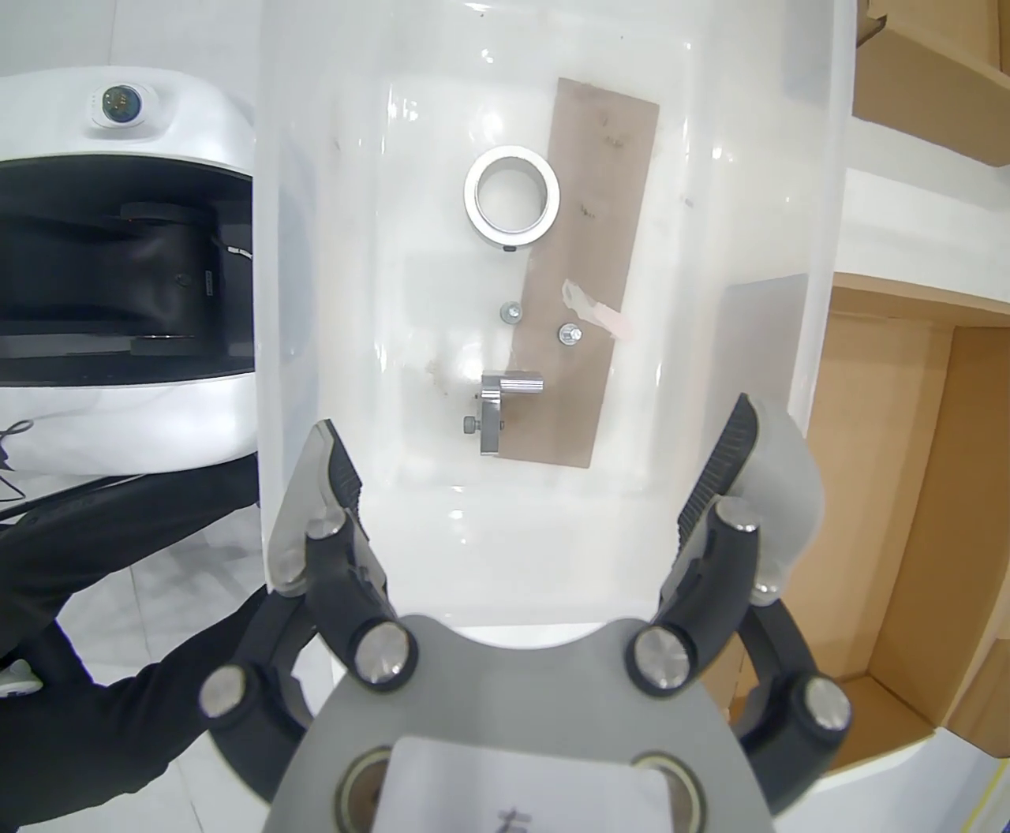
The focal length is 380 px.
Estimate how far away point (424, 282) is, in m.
0.207
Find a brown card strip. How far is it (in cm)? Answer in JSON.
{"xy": [601, 131], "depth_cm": 20.8}
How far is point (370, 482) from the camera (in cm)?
22.2
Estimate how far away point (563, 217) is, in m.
0.212
